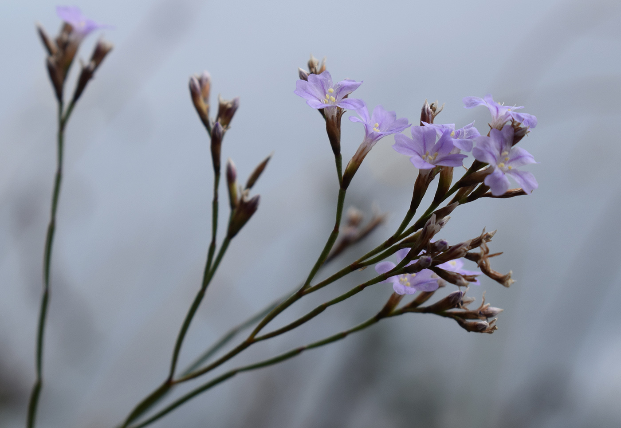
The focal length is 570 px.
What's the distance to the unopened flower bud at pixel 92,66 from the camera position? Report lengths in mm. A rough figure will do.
Roughly 89 mm.
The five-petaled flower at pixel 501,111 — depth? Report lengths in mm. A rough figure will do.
The five-petaled flower at pixel 501,111 sits about 77 mm away.
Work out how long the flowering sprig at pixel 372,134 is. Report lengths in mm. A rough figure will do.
Around 12 mm long.
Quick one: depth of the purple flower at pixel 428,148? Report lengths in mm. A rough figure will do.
71 mm.
